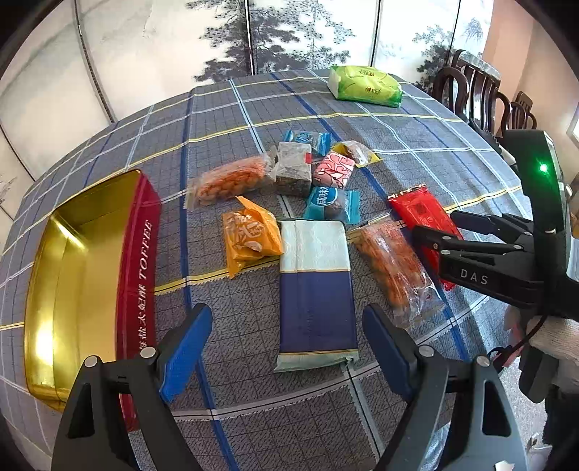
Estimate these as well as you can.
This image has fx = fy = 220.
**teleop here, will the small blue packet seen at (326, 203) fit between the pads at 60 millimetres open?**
yes

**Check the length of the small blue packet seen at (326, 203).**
~46 millimetres

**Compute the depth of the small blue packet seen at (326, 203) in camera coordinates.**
~186 millimetres

